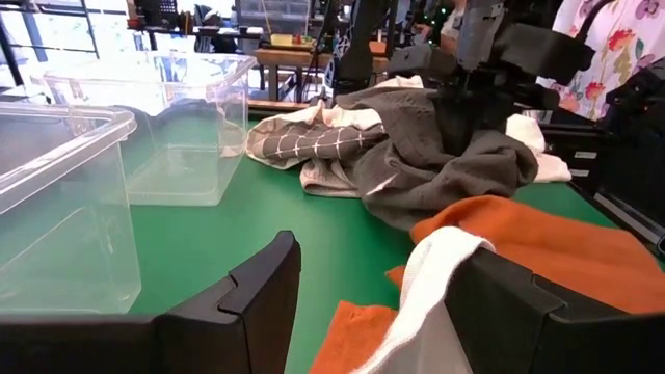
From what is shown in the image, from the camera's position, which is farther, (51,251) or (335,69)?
(335,69)

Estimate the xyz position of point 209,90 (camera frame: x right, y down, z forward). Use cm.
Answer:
(-13.6, -10.7, 36.1)

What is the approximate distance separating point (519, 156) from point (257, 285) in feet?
0.975

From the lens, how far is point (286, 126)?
0.567 meters

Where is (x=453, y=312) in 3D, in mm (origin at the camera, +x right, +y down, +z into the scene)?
(32, 33, 91)

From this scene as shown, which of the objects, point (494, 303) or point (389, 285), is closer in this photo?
point (494, 303)

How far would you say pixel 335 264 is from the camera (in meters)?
0.339

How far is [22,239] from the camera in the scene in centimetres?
16.8

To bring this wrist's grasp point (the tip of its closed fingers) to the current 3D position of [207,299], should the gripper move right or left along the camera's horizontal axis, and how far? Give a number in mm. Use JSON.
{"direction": "left", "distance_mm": 34}

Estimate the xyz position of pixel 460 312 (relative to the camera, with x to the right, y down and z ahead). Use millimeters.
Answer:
(32, 32, 87)

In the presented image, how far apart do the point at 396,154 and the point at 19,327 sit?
33.1 centimetres

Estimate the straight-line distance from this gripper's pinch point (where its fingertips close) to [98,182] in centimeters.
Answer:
20.5

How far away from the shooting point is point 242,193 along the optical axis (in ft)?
1.492

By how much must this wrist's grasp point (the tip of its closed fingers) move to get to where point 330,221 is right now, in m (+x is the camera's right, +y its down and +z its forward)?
(-0.016, 0.019, 0.299)

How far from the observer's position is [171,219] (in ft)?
1.269

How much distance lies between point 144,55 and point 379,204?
48.4cm

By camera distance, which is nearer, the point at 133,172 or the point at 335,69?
the point at 133,172

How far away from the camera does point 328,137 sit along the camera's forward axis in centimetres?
47.9

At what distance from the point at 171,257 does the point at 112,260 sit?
0.083 meters

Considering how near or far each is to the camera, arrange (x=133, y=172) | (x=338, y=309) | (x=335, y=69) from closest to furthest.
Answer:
(x=338, y=309), (x=133, y=172), (x=335, y=69)

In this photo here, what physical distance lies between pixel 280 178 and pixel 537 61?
0.353m

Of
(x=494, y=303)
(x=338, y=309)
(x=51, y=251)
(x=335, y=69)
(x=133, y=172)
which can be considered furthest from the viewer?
(x=335, y=69)

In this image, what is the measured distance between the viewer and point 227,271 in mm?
321

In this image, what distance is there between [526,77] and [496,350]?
298mm

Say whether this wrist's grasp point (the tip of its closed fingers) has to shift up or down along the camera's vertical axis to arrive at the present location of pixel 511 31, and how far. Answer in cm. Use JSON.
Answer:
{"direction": "up", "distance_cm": 15.1}

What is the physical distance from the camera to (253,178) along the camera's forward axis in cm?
50.0

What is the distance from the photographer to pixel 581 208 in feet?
1.567
